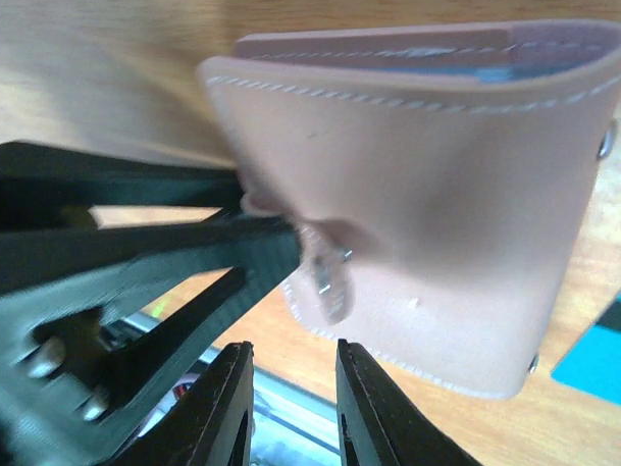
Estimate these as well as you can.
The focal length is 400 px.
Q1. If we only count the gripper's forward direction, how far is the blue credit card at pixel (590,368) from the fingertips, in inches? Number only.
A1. 0.6

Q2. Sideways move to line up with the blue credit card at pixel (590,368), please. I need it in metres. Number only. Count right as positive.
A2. +0.086

